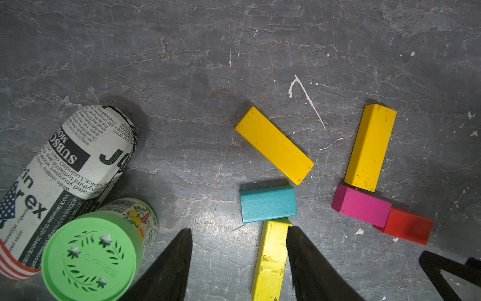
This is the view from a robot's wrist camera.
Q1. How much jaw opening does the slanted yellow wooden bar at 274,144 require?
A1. I'd say 3.1 cm.

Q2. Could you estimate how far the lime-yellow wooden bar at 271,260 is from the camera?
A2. I'd say 18.6 cm.

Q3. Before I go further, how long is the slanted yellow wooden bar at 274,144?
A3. 9.1 cm end to end.

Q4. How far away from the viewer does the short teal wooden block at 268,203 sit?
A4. Roughly 18.3 cm.

